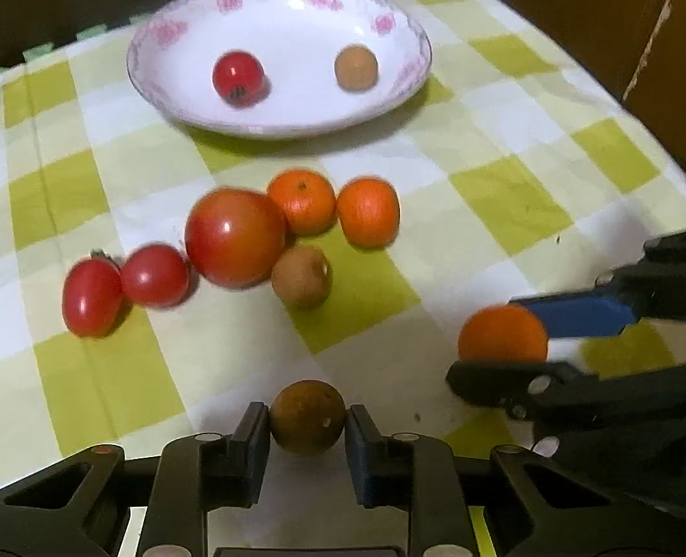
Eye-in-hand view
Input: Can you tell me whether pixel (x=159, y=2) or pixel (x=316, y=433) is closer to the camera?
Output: pixel (x=316, y=433)
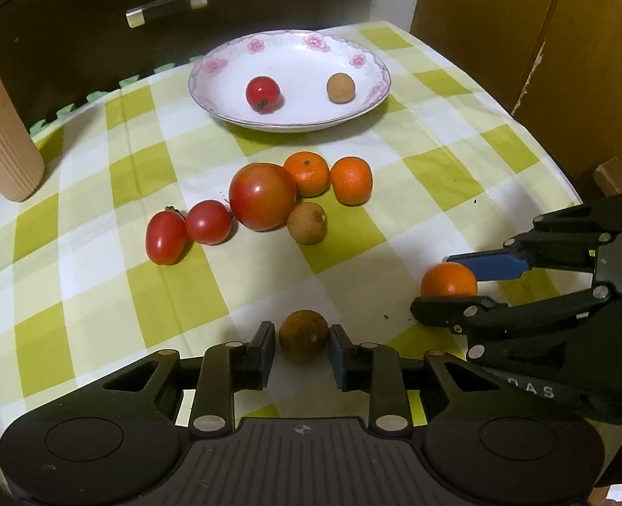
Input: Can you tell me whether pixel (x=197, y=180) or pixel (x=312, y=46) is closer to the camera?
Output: pixel (x=197, y=180)
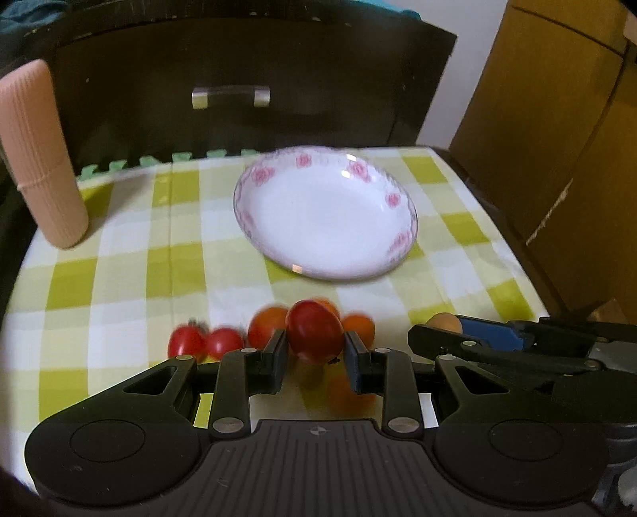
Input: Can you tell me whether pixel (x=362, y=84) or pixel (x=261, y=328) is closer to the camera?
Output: pixel (x=261, y=328)
